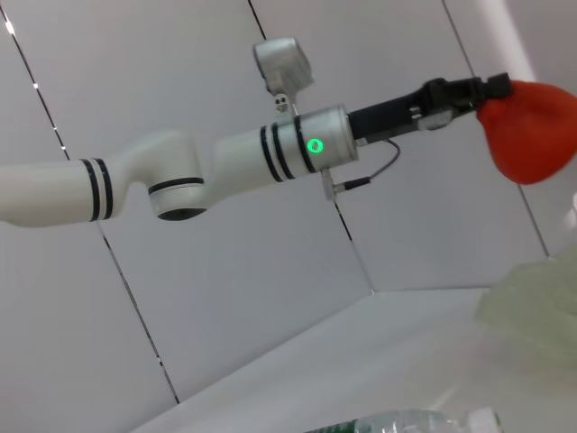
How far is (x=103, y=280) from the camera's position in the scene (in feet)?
2.821

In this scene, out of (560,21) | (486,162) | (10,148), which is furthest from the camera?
(10,148)

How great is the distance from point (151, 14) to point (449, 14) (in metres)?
0.515

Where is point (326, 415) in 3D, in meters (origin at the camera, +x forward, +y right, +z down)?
(0.590, 0.035, 0.212)

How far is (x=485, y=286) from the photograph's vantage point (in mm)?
794

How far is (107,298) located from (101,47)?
1.332ft

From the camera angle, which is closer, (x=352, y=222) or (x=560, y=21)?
(x=560, y=21)

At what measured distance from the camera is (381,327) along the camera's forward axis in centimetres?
81.7

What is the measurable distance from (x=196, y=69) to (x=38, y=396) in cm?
57.7

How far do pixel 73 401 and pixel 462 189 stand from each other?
648 mm

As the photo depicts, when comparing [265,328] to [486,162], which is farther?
[265,328]

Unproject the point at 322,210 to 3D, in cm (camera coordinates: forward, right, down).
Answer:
(102.2, 5.2, -1.3)

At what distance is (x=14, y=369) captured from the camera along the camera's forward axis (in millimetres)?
797

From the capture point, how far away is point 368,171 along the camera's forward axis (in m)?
0.919

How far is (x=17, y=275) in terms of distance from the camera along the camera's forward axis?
0.813m

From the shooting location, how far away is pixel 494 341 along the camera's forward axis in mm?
599

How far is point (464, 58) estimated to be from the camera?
671 mm
